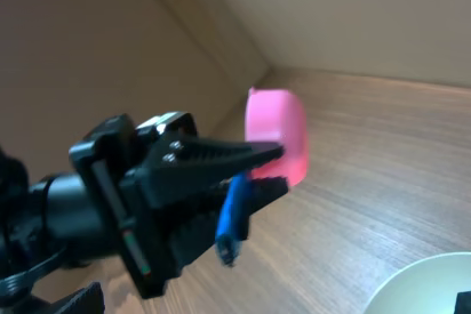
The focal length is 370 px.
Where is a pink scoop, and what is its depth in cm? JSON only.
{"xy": [273, 114], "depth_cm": 23.5}
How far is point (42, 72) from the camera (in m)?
0.70
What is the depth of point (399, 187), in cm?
49.6
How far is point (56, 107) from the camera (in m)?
0.73
